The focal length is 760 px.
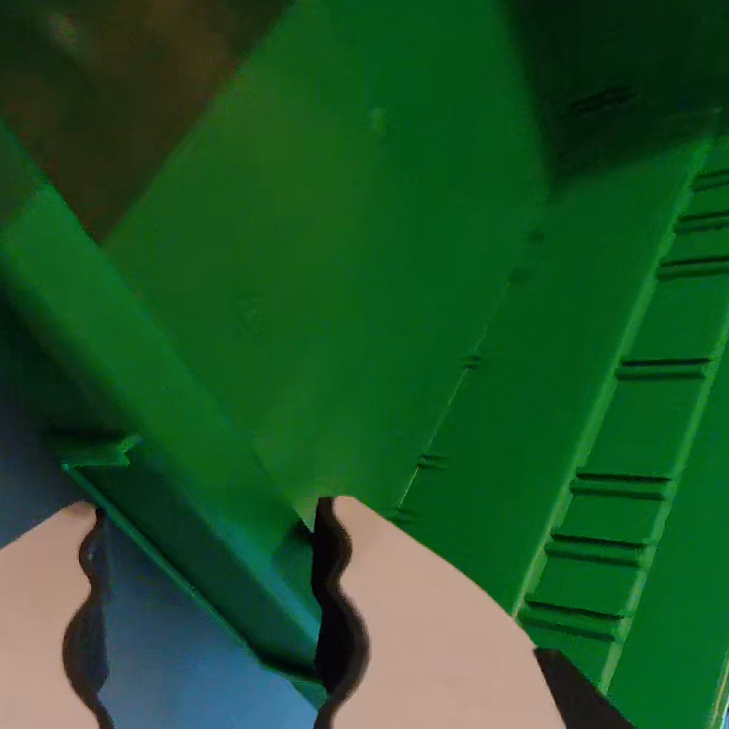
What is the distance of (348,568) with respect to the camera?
10.6cm

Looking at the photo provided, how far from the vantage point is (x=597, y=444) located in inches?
10.21

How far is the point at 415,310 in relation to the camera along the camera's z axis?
267 mm

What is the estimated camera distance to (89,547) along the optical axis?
0.104m

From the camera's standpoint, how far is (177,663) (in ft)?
0.565

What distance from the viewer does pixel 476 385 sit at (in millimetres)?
291

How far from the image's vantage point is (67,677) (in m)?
0.077

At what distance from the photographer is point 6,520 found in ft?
0.450
